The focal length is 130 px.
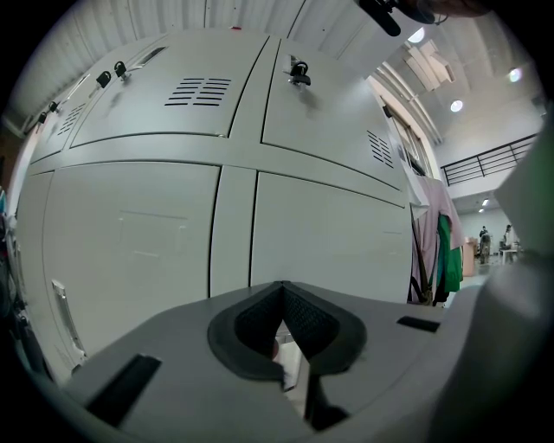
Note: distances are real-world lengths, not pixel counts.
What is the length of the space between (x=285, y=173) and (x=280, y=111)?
0.278 feet

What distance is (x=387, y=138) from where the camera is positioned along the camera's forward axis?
0.20 meters

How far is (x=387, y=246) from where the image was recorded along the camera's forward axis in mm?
155

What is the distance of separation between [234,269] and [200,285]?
0.03m

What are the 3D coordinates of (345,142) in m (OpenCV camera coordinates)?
(0.092, -0.106, 0.153)

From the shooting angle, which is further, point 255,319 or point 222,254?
point 222,254

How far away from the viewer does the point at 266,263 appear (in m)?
0.10

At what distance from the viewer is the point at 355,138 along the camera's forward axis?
16.3cm

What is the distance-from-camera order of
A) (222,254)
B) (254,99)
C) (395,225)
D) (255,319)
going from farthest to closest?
1. (395,225)
2. (254,99)
3. (222,254)
4. (255,319)

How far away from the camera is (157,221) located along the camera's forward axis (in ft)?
0.26

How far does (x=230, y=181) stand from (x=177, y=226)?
0.06 m

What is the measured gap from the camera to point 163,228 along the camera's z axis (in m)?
0.08

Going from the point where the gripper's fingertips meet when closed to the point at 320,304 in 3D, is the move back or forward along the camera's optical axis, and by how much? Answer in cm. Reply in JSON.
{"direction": "back", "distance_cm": 3.9}

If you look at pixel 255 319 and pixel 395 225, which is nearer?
pixel 255 319

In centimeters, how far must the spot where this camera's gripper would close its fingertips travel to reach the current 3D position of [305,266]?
2.0

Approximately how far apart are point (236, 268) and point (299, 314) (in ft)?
0.19

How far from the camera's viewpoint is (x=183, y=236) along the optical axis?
0.09m

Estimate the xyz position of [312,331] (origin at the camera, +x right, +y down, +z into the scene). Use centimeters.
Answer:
(2.1, 7.4, 6.8)

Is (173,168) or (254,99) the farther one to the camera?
(254,99)

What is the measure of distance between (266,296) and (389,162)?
289 mm

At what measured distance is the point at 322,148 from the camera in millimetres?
137

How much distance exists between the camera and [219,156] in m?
0.10

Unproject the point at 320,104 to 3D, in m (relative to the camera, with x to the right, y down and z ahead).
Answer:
(0.062, -0.171, 0.152)

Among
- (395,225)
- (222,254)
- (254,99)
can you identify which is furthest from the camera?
(395,225)

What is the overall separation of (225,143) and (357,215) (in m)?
0.16

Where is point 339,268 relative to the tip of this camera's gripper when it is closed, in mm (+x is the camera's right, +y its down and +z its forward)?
(55, -1, 14)

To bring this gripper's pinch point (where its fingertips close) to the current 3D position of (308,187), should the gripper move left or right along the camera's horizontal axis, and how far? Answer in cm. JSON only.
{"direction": "right", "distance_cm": 2.1}
